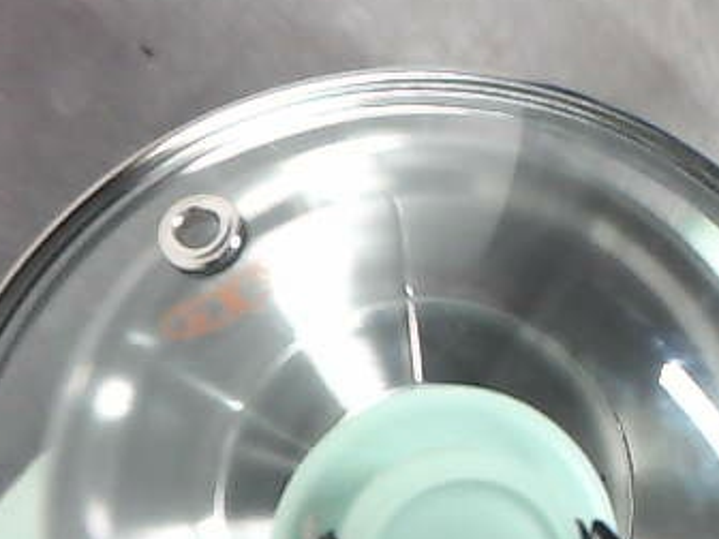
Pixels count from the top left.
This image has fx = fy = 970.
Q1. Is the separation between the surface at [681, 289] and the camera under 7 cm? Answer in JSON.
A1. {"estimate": false}

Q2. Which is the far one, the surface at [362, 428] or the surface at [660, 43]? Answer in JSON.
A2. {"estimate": "surface at [660, 43]"}

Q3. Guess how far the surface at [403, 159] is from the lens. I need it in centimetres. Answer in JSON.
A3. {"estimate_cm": 17.0}

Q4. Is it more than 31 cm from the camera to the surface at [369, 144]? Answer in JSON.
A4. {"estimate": false}

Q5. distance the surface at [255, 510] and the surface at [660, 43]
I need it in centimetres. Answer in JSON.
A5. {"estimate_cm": 27.6}

